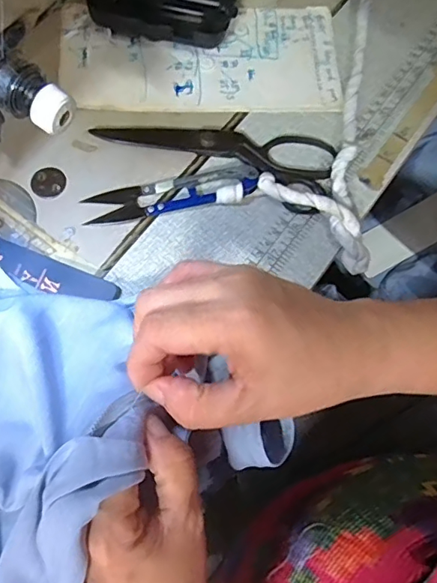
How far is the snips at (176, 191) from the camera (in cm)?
33.9
